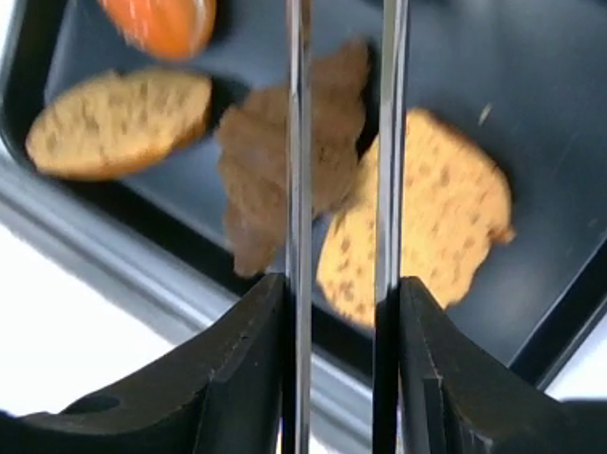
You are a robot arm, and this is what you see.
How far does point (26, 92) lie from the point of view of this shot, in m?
about 0.380 m

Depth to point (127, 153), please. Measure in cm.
about 33.1 cm

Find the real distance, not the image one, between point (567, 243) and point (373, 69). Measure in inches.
about 5.0 in

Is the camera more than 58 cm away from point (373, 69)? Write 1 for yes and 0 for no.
0

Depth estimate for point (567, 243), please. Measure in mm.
about 300 mm

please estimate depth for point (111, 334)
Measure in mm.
about 424 mm

